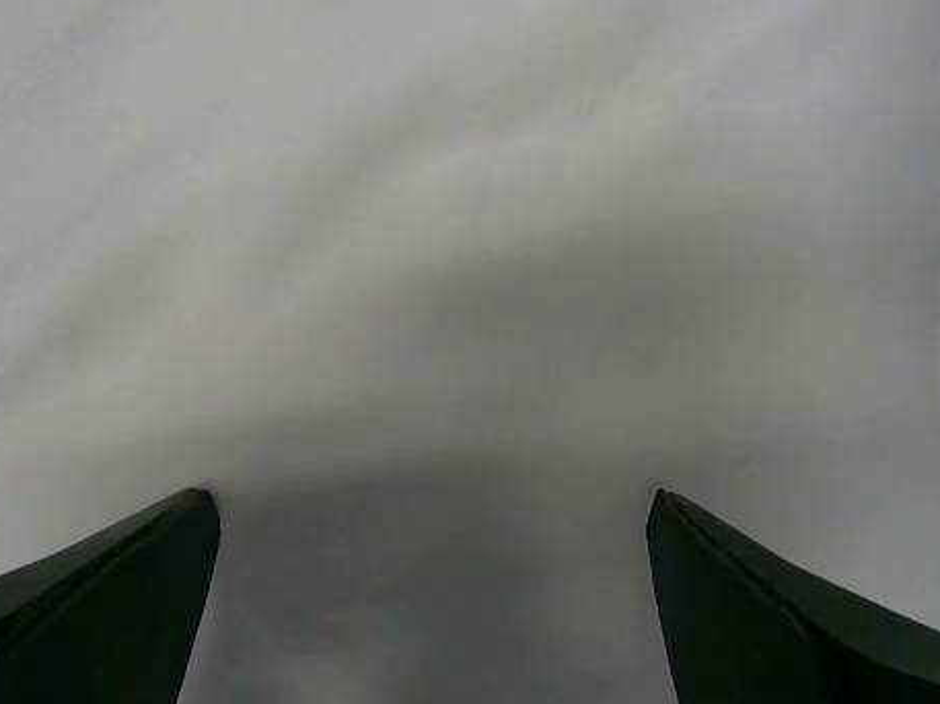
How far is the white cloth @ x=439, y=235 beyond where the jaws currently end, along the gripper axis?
about 3.7 cm
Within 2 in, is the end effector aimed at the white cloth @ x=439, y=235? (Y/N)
Y
